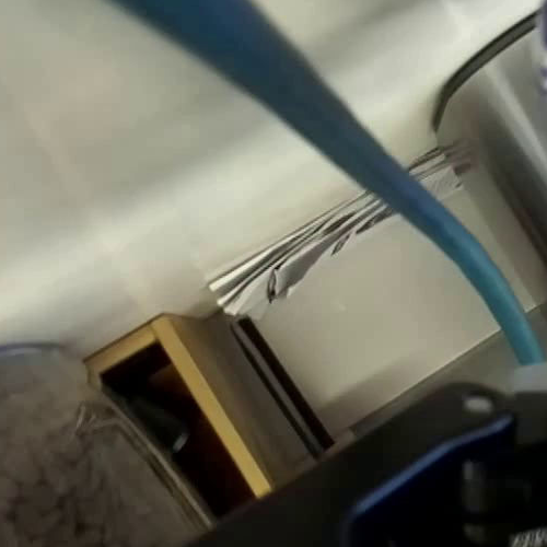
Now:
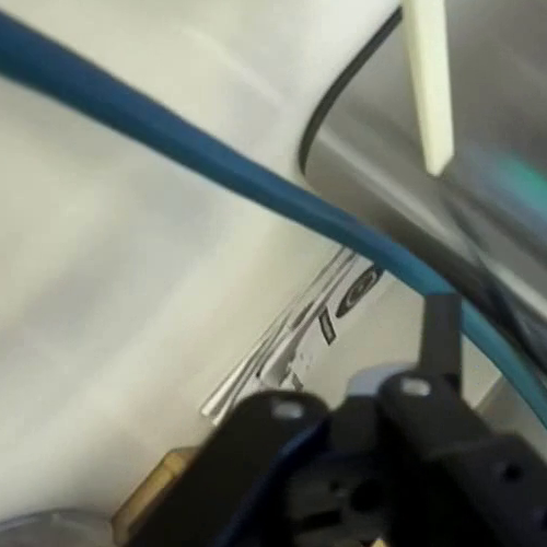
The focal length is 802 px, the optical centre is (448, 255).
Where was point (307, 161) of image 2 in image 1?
[460, 89]
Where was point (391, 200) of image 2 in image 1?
[533, 161]
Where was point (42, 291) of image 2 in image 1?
[202, 143]
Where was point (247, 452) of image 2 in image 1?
on the gripper
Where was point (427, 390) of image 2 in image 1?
on the gripper
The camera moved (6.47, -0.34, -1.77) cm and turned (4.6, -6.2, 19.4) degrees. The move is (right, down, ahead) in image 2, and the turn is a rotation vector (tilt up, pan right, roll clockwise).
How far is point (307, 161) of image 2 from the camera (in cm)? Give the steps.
In image 1: (460, 89)
Lens distortion: small
Corrected for the turn = (460, 89) rotated by (-4.6, 6.2, -19.4) degrees = (500, 144)
Parallax in x = 500 − 307 = 193 px
Pixels from centre = 500 − 448 = 52 px
Depth = (focal length × move right − pixels from centre × move ahead) / parallax = (802 × 6.47 − 52 × (-1.77)) / 193 = (5188.94 − (-92.04)) / 193 = 5280.98 / 193 = 27.4 cm
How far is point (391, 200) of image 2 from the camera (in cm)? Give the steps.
In image 1: (533, 161)
Lens distortion: small
Corrected for the turn = (533, 161) rotated by (-4.6, 6.2, -19.4) degrees = (594, 186)
Parallax in x = 594 − 391 = 203 px
Pixels from centre = 594 − 448 = 146 px
Depth = (focal length × move right − pixels from centre × move ahead) / parallax = (802 × 6.47 − 146 × (-1.77)) / 203 = (5188.94 − (-258.42)) / 203 = 5447.36 / 203 = 26.8 cm
